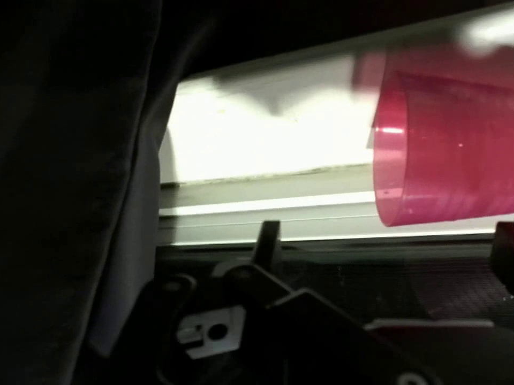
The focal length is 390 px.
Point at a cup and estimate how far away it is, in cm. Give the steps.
Location: (478, 152)
Edges: (479, 84), (479, 216)
Size in the image = 216 − 84 = 132 px
True size ≈ 6.4 cm
Distance from the camera = focal length × true size ÷ size in the image = 390 × 6.4 ÷ 132 = 18.9 cm
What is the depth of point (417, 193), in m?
0.177
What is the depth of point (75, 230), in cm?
20.7
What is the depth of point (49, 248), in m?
0.204
